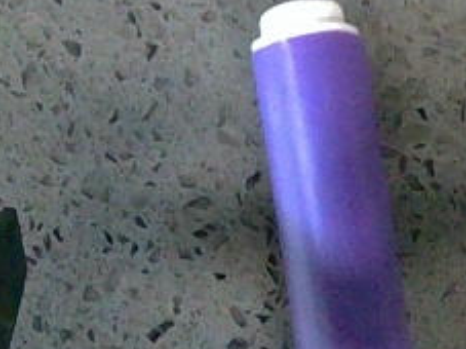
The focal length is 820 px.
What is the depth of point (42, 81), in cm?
12.2
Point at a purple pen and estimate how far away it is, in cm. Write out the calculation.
Pixel: (311, 66)
Opposite edges: (290, 288), (400, 271)
Size in pixels = sqrt((400 - 290)^2 + (288 - 271)^2) = 111 px
Real size ≈ 1.5 cm
Depth = focal length * real size / size in pixels = 820 * 1.5 / 111 = 11.1 cm
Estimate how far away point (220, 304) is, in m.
0.12
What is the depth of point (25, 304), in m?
0.12
